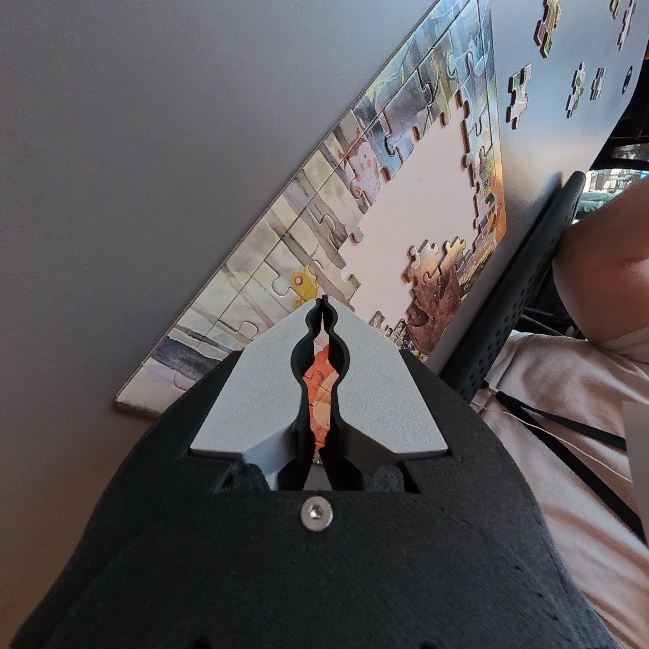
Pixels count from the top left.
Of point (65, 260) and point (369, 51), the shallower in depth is point (65, 260).
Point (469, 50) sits 17.1 cm from the camera.
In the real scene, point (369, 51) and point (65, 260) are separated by 15.5 cm, point to point.
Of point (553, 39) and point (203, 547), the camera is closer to point (203, 547).
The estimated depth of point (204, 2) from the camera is 8.6 cm.
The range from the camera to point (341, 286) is 16.5 cm.
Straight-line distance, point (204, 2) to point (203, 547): 14.6 cm.
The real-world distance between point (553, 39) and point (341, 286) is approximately 30.0 cm.
